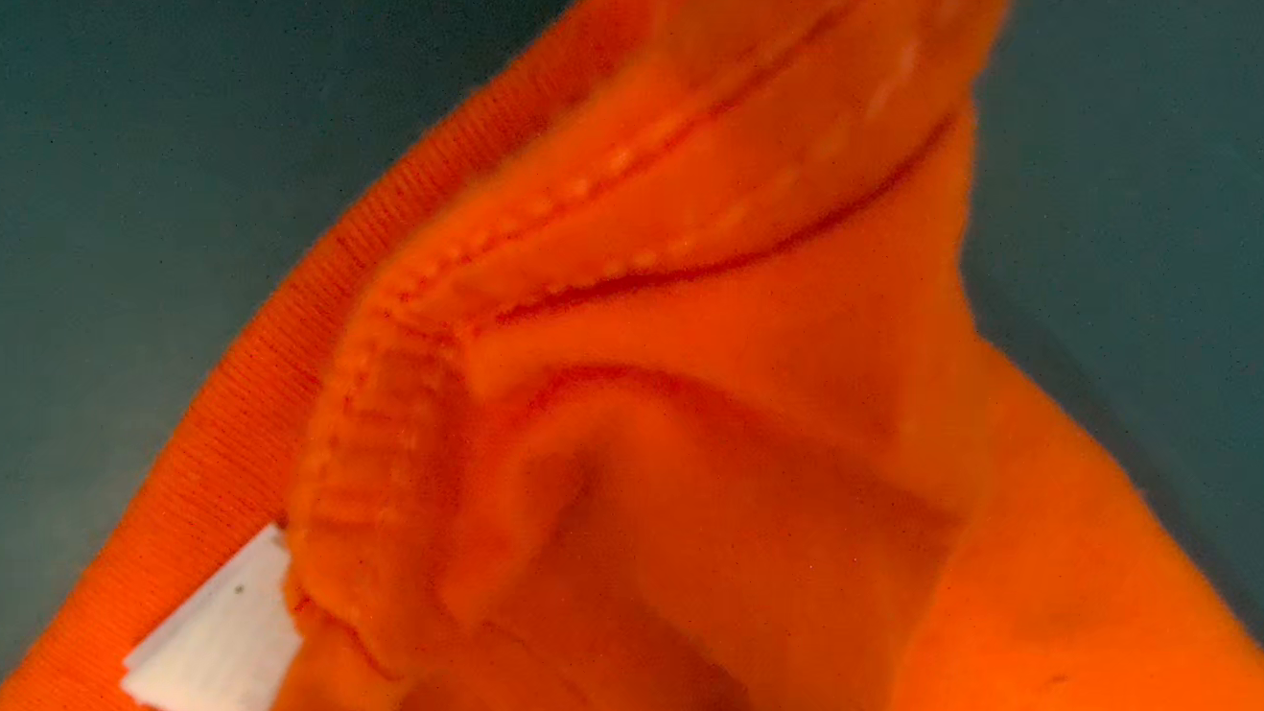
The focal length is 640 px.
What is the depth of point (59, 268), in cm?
7.6
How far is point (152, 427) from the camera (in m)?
0.081
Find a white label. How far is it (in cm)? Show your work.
Location: (206, 670)
Edges: (189, 598), (277, 691)
Apparent span = √((277 - 189)² + (691 - 598)²) = 128 px
Real span ≈ 1.6 cm
Depth = focal length · real span / apparent span = 640 · 1.6 / 128 = 8.0 cm
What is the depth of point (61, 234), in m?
0.075
